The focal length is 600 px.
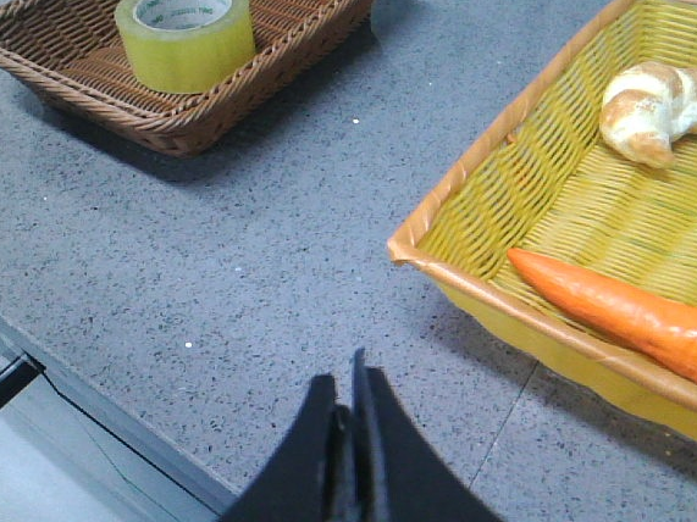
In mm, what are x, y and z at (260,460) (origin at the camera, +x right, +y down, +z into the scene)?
(-46, 103, 313)

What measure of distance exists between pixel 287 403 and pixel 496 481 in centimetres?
11.6

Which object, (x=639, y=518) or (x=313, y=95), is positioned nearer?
(x=639, y=518)

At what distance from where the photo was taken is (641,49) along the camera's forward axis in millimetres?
503

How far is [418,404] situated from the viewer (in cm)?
33.3

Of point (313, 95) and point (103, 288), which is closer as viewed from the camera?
point (103, 288)

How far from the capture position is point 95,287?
390 mm

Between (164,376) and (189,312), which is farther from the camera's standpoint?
(189,312)

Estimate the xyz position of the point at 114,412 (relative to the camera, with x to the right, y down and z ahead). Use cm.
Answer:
(-13.4, 8.7, 34.5)

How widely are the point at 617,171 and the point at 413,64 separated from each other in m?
0.214

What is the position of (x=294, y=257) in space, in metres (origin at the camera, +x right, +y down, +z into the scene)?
(-0.036, -0.002, 0.404)

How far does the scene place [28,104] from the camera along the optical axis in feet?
1.719

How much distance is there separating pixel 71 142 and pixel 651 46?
0.483 metres

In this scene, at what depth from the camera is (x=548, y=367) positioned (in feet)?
1.135

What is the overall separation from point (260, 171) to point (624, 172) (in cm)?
26.7

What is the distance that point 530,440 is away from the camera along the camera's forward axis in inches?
12.53

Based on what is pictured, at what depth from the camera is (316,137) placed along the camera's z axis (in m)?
0.487

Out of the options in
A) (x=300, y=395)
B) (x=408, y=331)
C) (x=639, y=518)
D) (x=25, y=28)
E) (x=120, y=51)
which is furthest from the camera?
(x=120, y=51)

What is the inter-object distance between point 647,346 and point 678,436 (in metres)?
0.052

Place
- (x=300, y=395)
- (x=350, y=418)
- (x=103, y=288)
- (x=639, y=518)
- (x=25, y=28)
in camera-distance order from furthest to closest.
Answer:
(x=25, y=28), (x=103, y=288), (x=300, y=395), (x=639, y=518), (x=350, y=418)

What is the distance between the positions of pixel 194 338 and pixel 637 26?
1.392ft

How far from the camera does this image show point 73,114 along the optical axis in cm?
50.9

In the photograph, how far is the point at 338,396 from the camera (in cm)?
10.1
